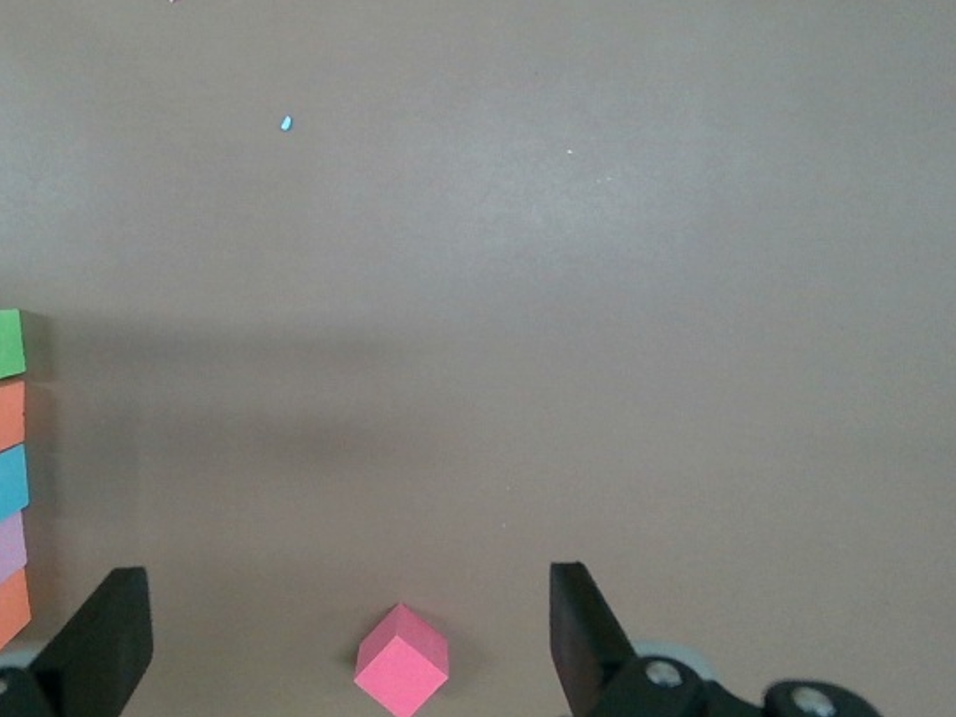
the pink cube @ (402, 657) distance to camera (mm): 588
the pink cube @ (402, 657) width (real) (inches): 3.0
